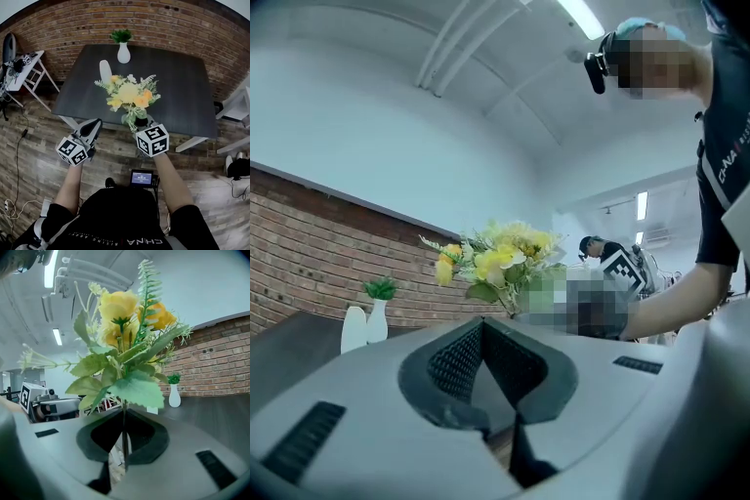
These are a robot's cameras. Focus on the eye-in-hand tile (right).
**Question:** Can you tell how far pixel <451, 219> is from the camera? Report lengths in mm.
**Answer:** 978 millimetres.

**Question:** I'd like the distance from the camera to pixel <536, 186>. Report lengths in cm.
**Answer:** 200 centimetres.

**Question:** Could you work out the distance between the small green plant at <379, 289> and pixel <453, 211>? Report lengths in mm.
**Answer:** 697 millimetres.

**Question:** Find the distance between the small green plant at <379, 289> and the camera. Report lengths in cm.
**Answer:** 50 centimetres.

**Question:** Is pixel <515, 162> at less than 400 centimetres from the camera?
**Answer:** Yes.

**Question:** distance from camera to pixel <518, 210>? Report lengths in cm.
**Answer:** 156 centimetres.

